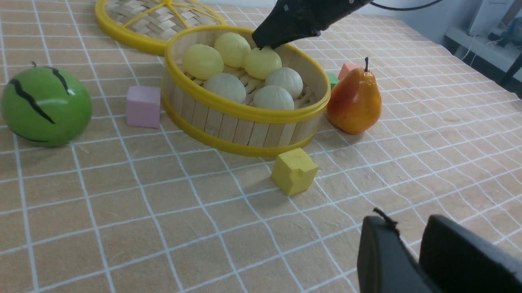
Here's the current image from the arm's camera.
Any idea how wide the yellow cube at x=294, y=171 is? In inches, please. 1.9 inches
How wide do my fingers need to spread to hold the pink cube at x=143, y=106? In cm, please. 3.6 centimetres
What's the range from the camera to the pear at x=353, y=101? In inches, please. 19.7 inches
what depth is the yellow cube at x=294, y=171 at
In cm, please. 39.0 centimetres
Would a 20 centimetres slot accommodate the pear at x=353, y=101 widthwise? yes
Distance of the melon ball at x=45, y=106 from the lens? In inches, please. 12.7 inches
